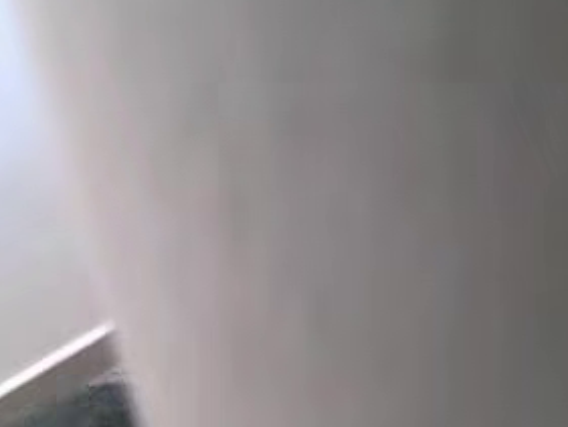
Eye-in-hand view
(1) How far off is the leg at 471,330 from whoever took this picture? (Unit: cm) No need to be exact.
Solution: 4
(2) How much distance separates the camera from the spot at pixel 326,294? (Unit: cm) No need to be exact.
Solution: 5
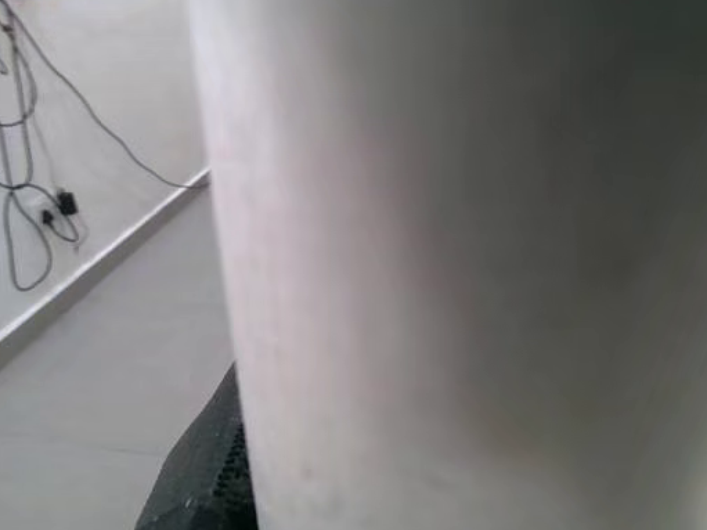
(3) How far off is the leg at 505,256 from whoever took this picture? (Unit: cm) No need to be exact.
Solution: 5
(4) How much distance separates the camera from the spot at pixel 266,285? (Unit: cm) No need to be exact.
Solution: 6
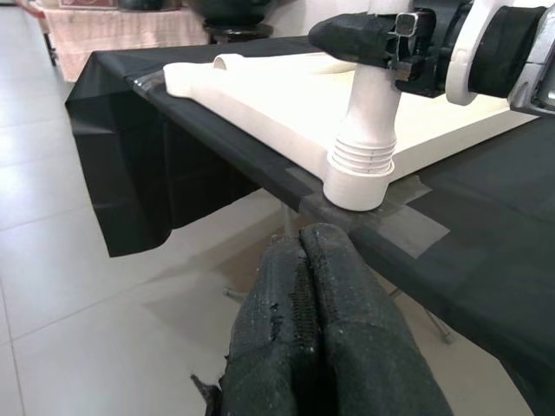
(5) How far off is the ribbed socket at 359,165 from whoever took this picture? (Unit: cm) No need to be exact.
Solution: 27
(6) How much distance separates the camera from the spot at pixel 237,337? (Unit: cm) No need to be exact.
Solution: 6
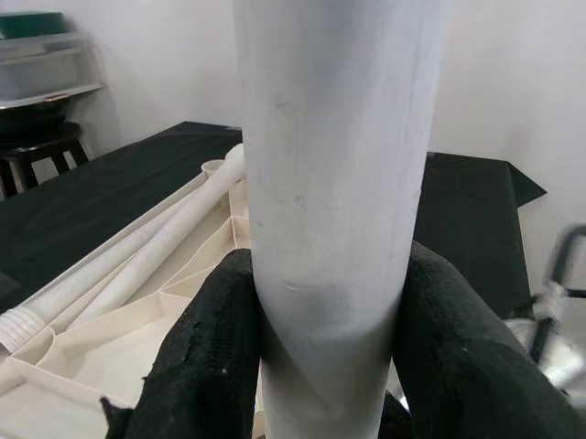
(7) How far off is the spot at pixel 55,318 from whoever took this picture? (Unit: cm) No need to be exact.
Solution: 34
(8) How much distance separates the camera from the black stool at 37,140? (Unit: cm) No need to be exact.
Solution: 89
